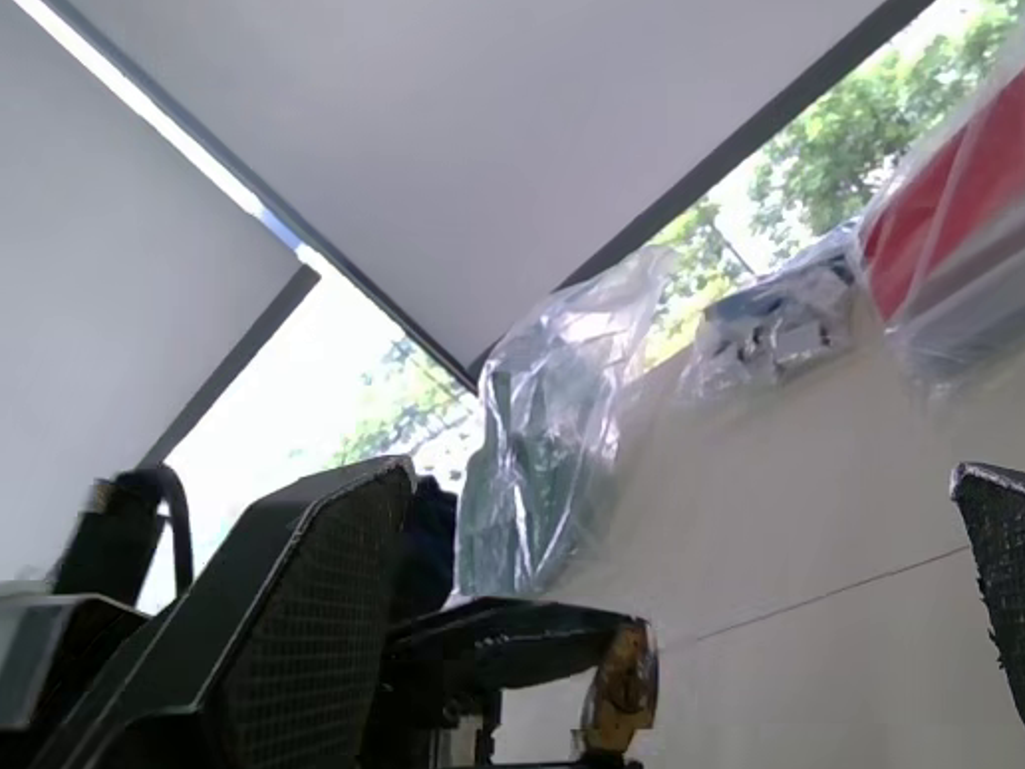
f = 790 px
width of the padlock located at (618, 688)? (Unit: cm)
approximately 1.4 cm

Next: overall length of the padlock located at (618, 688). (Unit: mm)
approximately 28 mm

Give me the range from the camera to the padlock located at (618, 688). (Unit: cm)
approximately 15.9 cm

